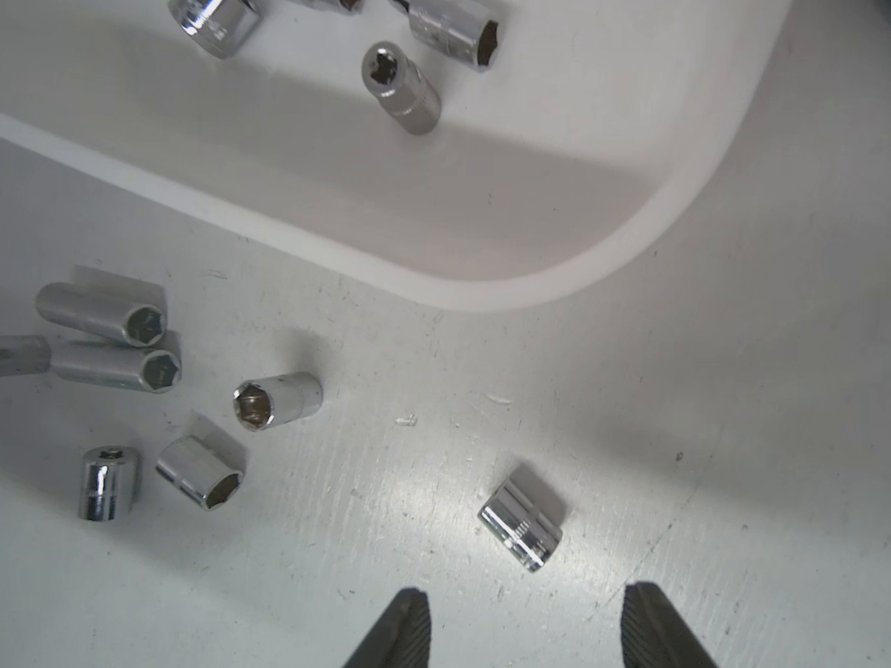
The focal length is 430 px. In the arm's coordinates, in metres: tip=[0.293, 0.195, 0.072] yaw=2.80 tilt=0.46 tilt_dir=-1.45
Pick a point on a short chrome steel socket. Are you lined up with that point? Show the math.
Short chrome steel socket: at (520, 527)
Where the gripper would land: (537, 496)
Offset right in the image ≈ -0.006 m
Offset up in the image ≈ -0.011 m
Image right, in the arm's axes = (cos(yaw), sin(yaw)) = (cos(2.80), sin(2.80)) = (-0.942, 0.335)
Image up, in the arm's axes = (-sin(yaw), cos(yaw)) = (-0.335, -0.942)
Move = offset right × image right + offset up × image up = -0.006 × (-0.942, 0.335) + (-0.011) × (-0.335, -0.942) = (0.009, 0.008) m
New position = tip + move = (0.293, 0.195) + (0.009, 0.008) = (0.302, 0.203) m
Distance to move = √(0.009² + 0.008²) = 0.012 m
Lined up (within 0.02 m)? 0.012 < 0.02, so yes
